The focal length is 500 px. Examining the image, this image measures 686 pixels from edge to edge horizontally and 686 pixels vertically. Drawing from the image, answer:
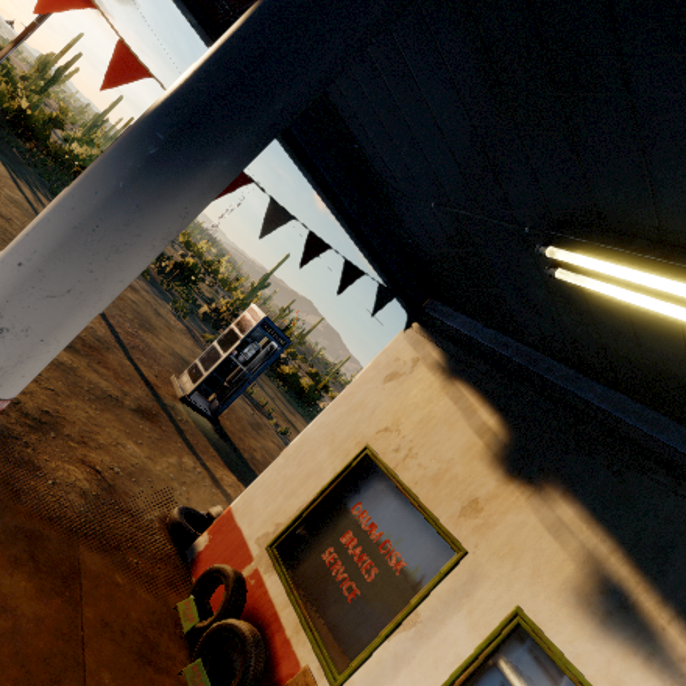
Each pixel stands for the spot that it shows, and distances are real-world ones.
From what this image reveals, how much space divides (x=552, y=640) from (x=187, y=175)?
3625 millimetres

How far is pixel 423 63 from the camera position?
8.97ft

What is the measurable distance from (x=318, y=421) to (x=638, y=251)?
437 centimetres

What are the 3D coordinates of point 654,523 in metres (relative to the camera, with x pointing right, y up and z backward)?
(2.19, -1.27, -3.35)

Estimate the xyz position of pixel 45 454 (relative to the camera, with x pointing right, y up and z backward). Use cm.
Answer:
(-324, -124, -549)

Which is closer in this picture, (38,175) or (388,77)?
(388,77)

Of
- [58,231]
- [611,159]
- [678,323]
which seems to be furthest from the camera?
[678,323]

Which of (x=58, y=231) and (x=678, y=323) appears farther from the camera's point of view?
(x=678, y=323)

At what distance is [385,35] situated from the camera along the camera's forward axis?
9.22ft

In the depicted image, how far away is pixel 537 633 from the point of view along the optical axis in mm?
3304

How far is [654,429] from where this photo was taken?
3563 mm

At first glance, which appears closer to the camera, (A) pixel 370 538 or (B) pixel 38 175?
(A) pixel 370 538

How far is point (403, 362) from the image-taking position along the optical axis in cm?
590

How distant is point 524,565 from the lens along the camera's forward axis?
144 inches

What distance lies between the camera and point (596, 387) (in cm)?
404

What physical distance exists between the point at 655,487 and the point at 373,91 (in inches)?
133

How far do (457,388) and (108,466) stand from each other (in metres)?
4.40

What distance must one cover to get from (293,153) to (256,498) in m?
3.82

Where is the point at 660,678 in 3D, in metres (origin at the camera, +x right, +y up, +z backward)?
(1.92, -2.03, -2.81)

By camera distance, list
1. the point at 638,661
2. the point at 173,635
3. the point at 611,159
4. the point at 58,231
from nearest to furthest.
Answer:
1. the point at 58,231
2. the point at 611,159
3. the point at 638,661
4. the point at 173,635

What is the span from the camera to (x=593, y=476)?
12.5ft

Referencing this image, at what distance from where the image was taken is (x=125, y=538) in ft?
17.7

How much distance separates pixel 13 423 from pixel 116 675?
3.02 meters
